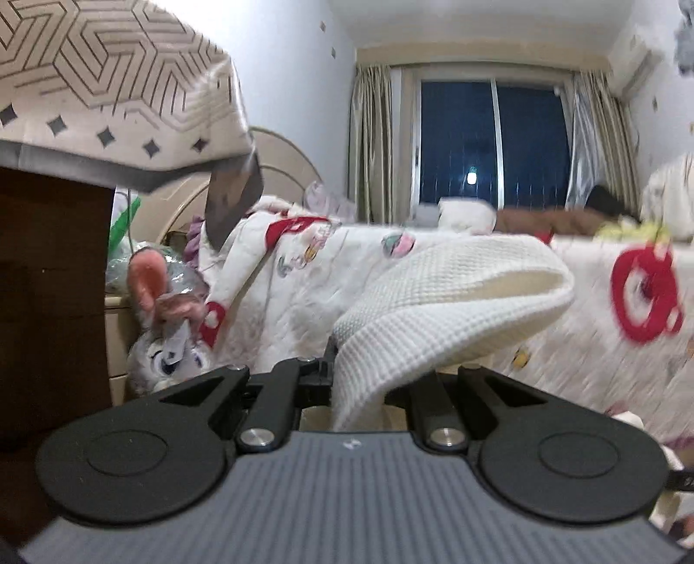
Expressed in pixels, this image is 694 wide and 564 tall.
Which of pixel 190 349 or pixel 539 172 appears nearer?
pixel 190 349

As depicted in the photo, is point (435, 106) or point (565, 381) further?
point (435, 106)

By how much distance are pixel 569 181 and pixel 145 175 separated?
271.2 cm

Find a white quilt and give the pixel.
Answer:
(542,304)

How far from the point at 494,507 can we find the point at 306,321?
652mm

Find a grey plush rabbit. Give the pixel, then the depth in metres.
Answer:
[167, 330], 0.538 metres

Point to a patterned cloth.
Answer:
(113,83)

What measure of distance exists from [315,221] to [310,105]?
1.466 meters

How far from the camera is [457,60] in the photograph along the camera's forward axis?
2.324 meters

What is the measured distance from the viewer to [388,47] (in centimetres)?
250.2

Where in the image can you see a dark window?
[490, 143]

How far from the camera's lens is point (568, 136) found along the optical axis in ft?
6.848

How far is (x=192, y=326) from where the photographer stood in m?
0.577

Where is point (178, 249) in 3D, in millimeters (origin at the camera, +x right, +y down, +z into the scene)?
(-497, -59, 851)

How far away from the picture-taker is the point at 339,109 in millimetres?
2358

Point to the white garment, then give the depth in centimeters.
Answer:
(451, 300), 8.8 centimeters

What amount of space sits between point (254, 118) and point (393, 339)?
1592 mm

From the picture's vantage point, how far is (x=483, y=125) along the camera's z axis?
2346 mm

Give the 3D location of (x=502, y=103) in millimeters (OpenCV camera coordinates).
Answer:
(1300, -1418, 2302)

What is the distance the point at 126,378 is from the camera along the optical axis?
1.777ft

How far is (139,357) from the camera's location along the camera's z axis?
20.04 inches

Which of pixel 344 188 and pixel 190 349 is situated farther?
pixel 344 188
